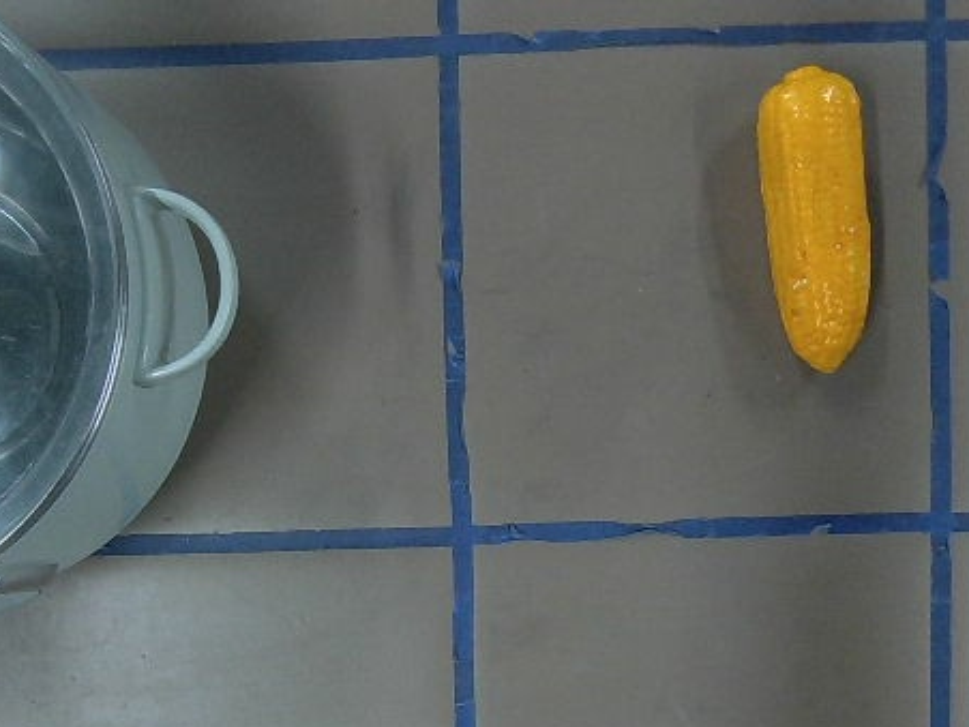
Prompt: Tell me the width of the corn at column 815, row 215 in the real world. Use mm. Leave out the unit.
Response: 46

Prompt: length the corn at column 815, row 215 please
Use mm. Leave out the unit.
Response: 138

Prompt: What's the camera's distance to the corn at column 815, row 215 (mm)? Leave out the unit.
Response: 447

